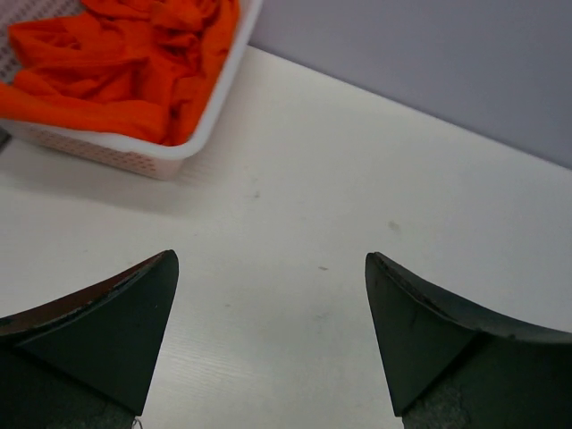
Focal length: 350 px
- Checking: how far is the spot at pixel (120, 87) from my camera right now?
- ~0.410 meters
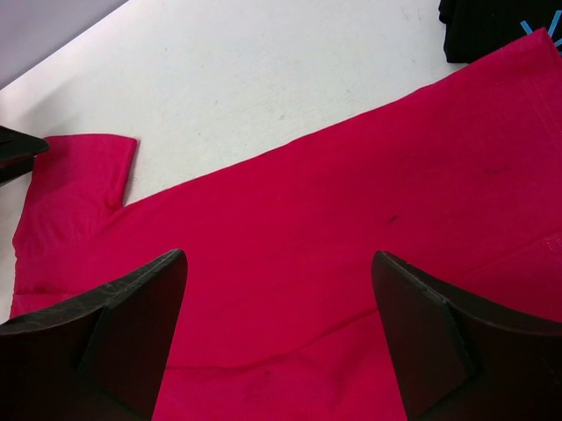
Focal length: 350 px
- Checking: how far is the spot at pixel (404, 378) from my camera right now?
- ~0.108 meters
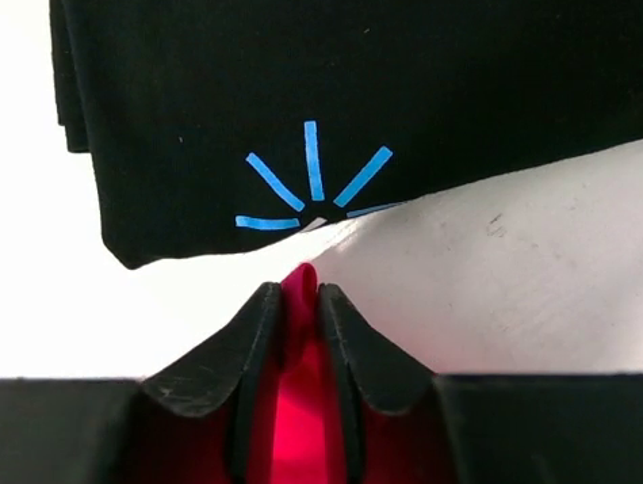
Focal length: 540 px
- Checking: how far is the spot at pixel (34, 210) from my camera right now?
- ~0.181 meters
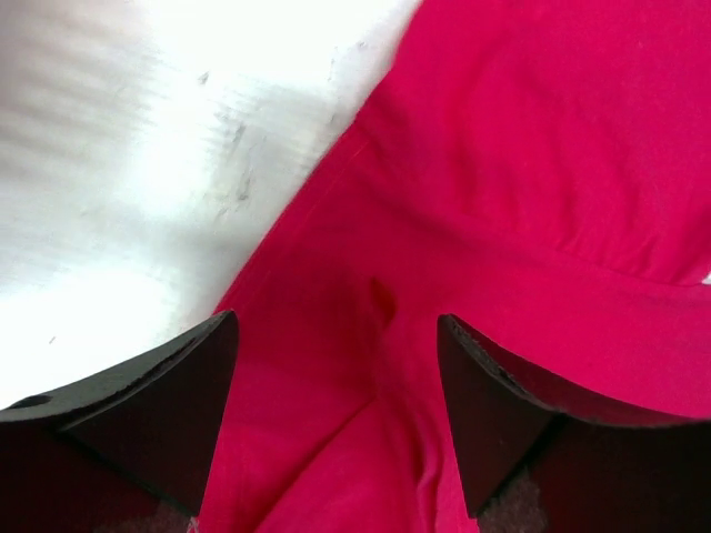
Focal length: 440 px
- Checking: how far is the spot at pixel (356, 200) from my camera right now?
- ~0.180 meters
